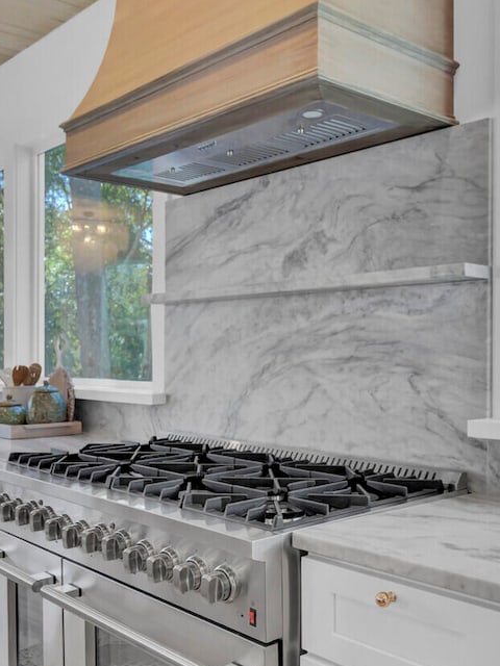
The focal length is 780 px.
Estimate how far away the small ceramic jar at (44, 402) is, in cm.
314.5
